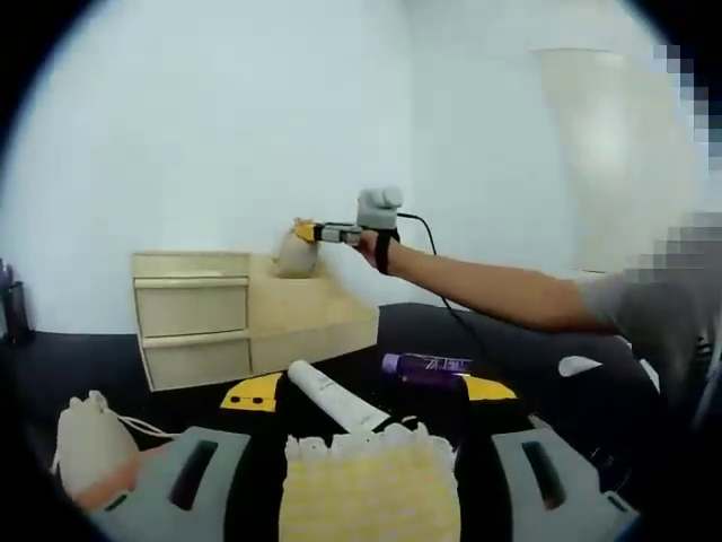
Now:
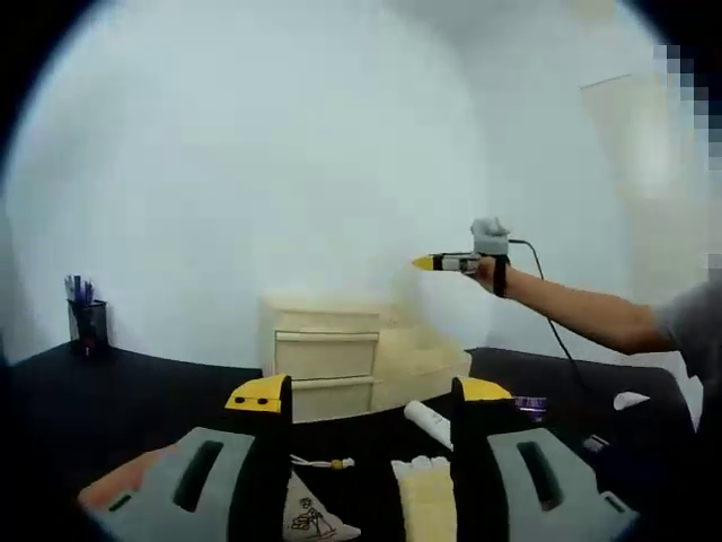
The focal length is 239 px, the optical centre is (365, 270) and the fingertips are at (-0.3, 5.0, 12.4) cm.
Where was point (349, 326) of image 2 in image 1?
[216, 269]
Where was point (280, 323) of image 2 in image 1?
[138, 269]
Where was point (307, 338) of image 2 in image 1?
[165, 285]
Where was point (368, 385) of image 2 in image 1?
[244, 342]
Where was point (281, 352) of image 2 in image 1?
[141, 304]
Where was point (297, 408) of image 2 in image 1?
[157, 371]
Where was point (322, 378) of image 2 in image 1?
[187, 334]
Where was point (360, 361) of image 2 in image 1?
[232, 312]
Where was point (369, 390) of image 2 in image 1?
[247, 348]
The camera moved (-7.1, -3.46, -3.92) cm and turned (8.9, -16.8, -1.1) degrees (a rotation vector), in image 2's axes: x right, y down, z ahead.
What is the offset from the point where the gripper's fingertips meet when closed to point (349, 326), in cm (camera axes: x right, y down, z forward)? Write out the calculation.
Same point in image 1: (216, 269)
Lens distortion: too large to triangulate
Depth ≈ 28.1 cm
Right of the camera ≈ -2.0 cm
Down from the camera ≈ 6.7 cm
Offset = (right, down, depth) - fingertips = (-2.0, 6.7, 28.1) - (-0.3, 5.0, 12.4) = (-1.7, 1.7, 15.7) cm
Between the fingers? no
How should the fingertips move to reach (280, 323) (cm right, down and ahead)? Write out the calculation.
Same point in image 1: (138, 269)
Lens distortion: too large to triangulate
Depth ≈ 24.1 cm
Right of the camera ≈ -9.2 cm
Down from the camera ≈ 5.7 cm
Offset = (right, down, depth) - fingertips = (-9.2, 5.7, 24.1) - (-0.3, 5.0, 12.4) = (-8.9, 0.7, 11.7) cm
Between the fingers? no
